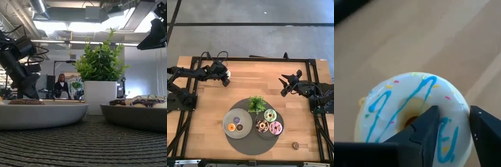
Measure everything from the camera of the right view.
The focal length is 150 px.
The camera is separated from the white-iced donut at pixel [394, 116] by 99 mm.
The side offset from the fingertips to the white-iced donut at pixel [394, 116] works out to 40 mm to the left.
